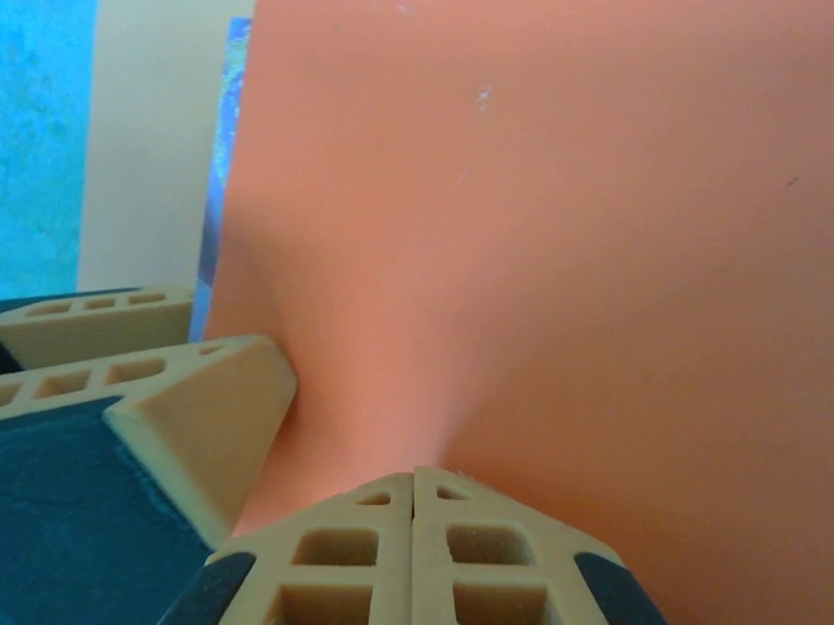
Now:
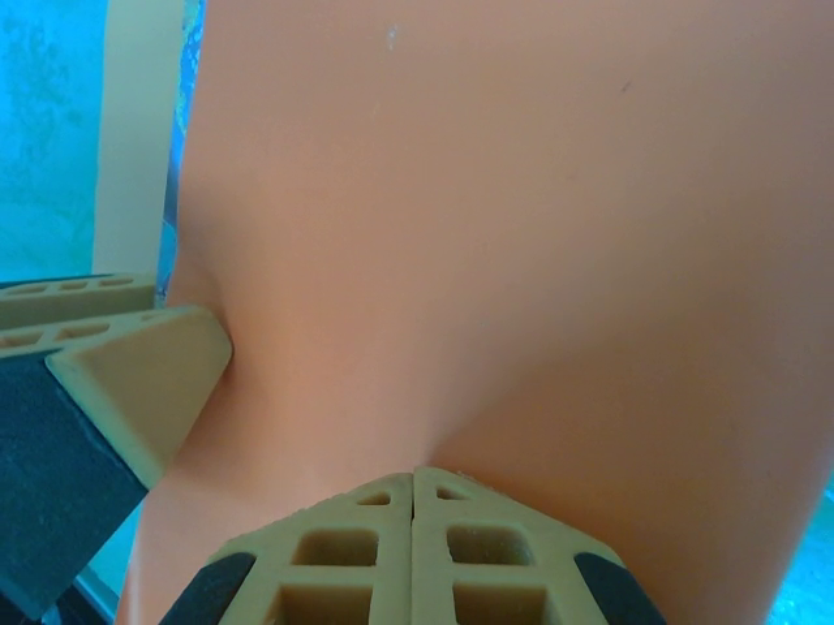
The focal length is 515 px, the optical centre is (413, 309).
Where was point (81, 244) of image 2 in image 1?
[65, 262]
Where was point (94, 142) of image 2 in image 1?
[81, 155]
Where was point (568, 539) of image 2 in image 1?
on the gripper
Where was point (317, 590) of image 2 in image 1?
on the gripper
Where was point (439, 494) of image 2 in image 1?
on the gripper
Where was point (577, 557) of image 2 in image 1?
on the gripper
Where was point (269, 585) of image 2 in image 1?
on the gripper
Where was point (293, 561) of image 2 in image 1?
on the gripper
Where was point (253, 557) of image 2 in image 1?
on the gripper
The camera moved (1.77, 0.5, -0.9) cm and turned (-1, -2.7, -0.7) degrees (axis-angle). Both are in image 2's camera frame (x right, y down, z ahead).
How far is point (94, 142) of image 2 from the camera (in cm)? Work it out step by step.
Same point in image 1: (81, 155)
Lens distortion: small
Corrected for the turn = (81, 155) rotated by (1, 2.7, 0.7) degrees = (115, 146)
Shift in x = 115 - 94 = 21 px
Pixels from centre = 115 - 413 = -298 px
Depth = (focal length * move right - pixels from centre * move ahead) / shift = (515 * 1.77 - (-298) * (-0.9)) / 21 = (911.55 - 268.2) / 21 = 643.35 / 21 = 30.6 cm
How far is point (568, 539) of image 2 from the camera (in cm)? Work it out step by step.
Same point in image 1: it moves with the camera, so can't triangulate
Estimated depth ≈ 6.7 cm
